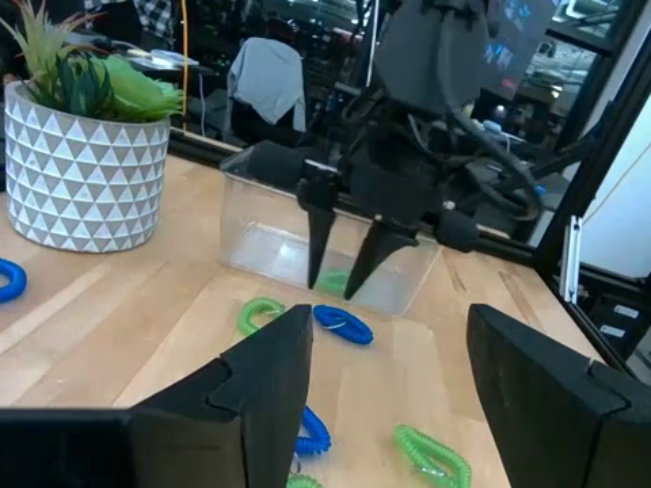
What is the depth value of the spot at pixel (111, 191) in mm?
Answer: 401 mm
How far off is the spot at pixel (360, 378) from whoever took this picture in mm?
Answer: 362 mm
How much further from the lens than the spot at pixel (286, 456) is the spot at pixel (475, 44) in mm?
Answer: 176 mm
